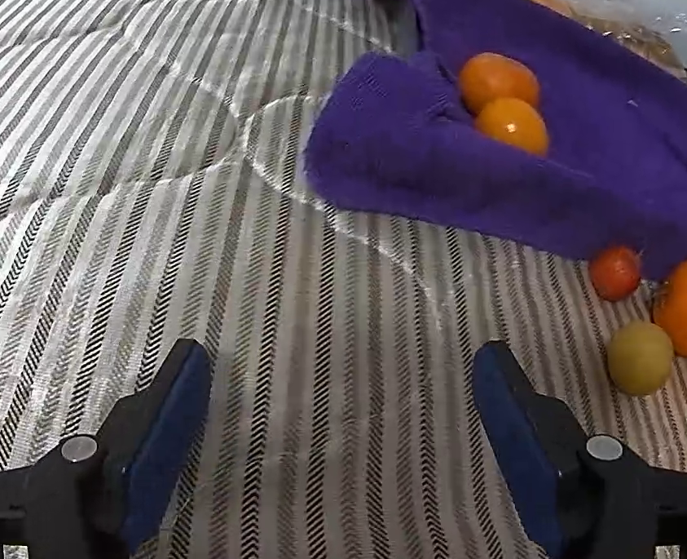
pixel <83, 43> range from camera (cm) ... 19.1
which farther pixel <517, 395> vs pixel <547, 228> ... pixel <547, 228>
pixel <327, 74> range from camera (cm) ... 22.5
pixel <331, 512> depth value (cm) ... 11.7
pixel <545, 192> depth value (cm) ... 17.2
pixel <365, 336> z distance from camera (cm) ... 15.0
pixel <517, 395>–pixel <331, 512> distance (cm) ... 5.7
